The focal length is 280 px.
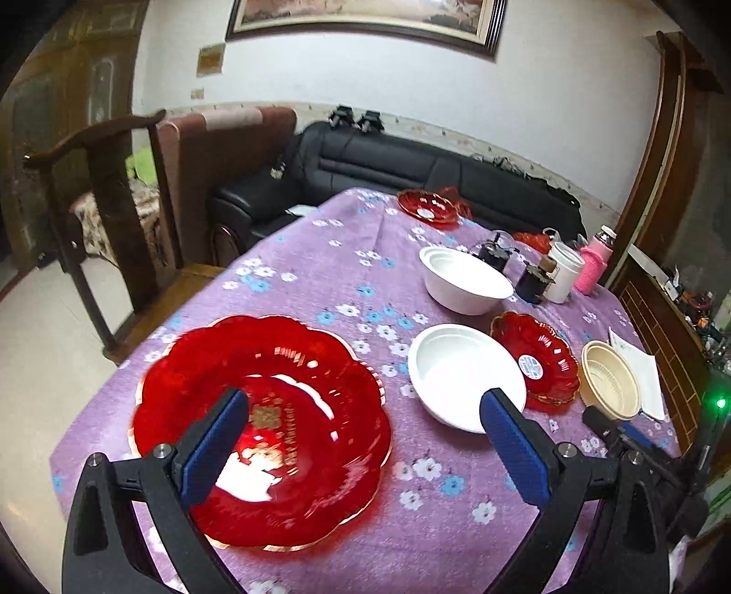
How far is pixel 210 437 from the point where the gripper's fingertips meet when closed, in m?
0.076

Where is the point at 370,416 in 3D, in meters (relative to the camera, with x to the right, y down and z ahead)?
(0.005, 0.085, 0.209)

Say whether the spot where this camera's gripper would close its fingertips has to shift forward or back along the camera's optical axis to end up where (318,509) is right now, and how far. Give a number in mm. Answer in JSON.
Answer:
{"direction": "forward", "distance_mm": 28}

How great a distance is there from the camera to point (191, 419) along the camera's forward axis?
200 mm

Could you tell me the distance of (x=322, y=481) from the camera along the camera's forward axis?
0.190 metres

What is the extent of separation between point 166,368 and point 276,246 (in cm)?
27.3

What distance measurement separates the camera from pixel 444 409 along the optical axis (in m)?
0.266

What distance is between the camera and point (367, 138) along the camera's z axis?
137.4cm

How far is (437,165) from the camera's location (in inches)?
52.77

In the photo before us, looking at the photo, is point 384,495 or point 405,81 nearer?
point 384,495

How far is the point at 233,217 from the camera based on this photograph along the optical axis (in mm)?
1165

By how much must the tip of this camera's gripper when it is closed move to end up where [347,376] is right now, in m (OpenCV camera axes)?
(-0.015, 0.024, 0.107)

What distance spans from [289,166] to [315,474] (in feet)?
5.361

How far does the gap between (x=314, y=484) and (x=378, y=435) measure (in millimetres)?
67

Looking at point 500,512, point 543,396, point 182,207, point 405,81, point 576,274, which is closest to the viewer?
point 500,512

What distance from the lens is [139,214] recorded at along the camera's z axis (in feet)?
3.780

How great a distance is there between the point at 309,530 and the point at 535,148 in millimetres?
1934

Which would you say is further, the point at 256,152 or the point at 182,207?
the point at 256,152

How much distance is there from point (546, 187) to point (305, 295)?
166.4 centimetres

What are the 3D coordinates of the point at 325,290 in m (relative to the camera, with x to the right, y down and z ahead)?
(-0.053, -0.023, 0.373)

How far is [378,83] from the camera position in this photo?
1.311 meters

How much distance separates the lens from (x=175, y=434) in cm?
17.7

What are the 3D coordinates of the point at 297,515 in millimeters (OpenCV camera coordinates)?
(-48, 147, 155)

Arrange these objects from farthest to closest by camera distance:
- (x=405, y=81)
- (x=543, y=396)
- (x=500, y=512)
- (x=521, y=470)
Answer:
(x=405, y=81) > (x=543, y=396) > (x=500, y=512) > (x=521, y=470)

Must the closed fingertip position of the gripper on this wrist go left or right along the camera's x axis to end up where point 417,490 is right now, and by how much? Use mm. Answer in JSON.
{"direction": "right", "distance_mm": 45}

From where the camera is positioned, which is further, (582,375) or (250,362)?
(582,375)

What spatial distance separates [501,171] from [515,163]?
176mm
